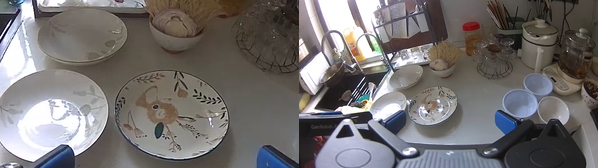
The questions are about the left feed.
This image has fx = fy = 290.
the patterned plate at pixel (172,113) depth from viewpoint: 493 millimeters
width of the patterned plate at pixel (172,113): 187 millimeters
